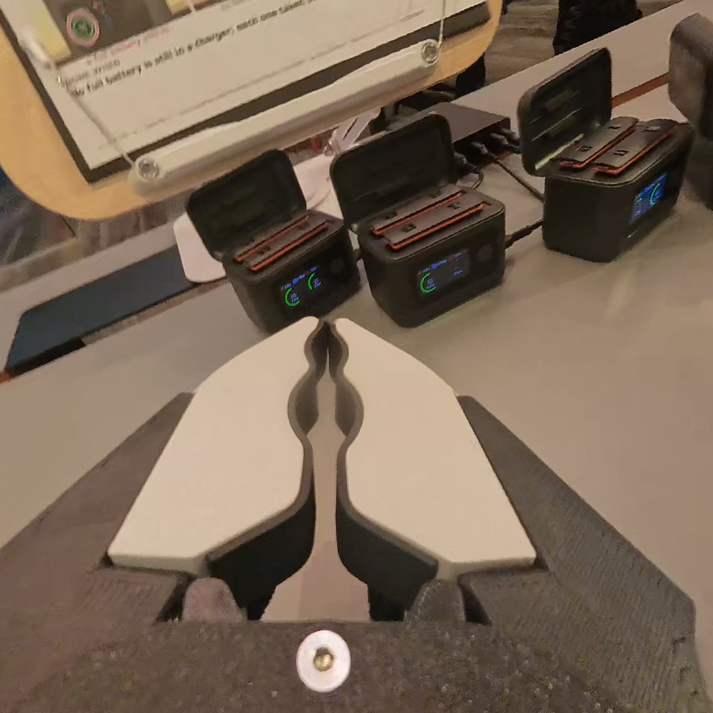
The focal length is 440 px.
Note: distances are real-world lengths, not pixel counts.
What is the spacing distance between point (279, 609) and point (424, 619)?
13.5 cm

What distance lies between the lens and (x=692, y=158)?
29.6 cm

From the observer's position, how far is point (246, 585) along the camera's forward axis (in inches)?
2.68

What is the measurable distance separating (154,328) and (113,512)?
0.960 ft

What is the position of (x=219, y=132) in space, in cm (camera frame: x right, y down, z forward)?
(-8.3, -13.2, 25.8)

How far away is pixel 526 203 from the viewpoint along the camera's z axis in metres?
0.334

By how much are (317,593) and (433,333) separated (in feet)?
0.490

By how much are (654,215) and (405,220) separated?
0.148m

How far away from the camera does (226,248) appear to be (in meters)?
0.288

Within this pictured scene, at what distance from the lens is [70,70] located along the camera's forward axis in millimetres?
246

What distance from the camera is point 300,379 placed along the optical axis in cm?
9.9

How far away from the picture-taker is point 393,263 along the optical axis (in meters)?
0.234

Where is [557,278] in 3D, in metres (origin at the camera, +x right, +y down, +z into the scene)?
(0.116, -0.045, 0.268)

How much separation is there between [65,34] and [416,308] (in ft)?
0.833

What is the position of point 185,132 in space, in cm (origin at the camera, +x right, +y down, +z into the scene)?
(-10.6, -13.7, 26.6)

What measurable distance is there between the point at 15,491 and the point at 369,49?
344 mm

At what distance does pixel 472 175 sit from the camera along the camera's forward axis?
385 millimetres

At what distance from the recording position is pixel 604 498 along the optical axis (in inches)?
6.85
